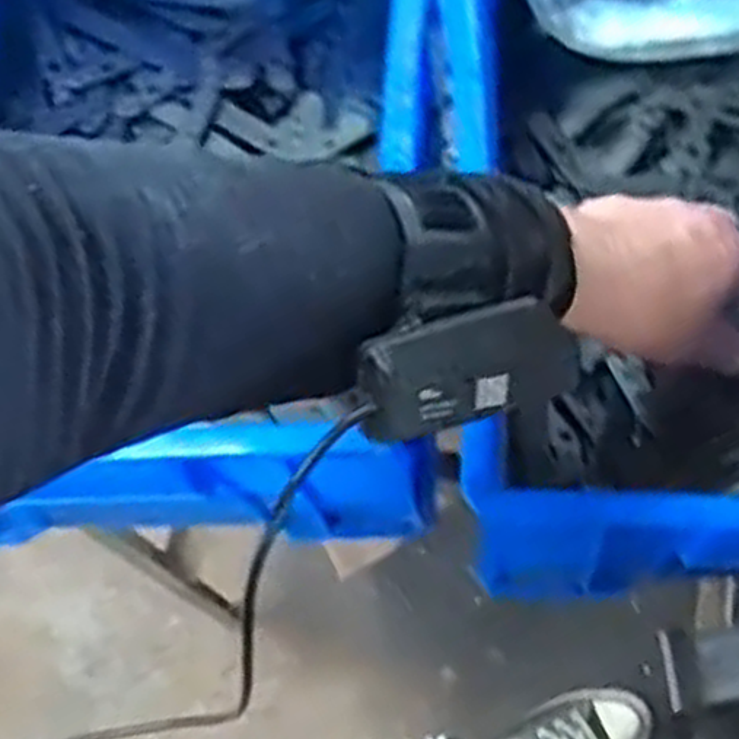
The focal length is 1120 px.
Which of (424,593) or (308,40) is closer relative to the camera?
(308,40)

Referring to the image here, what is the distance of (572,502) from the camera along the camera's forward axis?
0.460 m

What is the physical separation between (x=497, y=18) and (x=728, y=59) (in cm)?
16.2

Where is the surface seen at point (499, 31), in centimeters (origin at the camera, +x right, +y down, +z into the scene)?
(8.5, -21.5, 74.3)

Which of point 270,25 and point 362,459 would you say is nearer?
point 362,459

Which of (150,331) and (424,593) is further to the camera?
(424,593)

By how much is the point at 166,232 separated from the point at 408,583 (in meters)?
0.951

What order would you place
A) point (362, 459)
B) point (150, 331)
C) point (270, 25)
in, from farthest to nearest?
point (270, 25), point (362, 459), point (150, 331)

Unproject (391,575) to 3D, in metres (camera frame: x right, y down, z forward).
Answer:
(0.024, 0.225, 1.218)

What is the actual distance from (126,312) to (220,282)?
2.8cm

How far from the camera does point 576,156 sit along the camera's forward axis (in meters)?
0.640

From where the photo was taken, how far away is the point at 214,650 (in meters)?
1.243

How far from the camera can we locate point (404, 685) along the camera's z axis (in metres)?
1.207

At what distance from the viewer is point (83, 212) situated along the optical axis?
0.295m

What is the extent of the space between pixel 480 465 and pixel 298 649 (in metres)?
0.824

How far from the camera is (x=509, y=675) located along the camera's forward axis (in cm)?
117.7

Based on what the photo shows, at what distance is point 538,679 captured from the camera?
116.5cm

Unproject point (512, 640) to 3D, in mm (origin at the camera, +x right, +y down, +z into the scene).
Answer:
(153, 293, 1183)

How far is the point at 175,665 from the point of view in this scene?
4.125 ft

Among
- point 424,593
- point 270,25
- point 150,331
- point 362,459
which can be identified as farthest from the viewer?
point 424,593

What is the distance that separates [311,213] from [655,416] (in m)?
0.301

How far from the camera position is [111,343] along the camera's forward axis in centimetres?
30.6
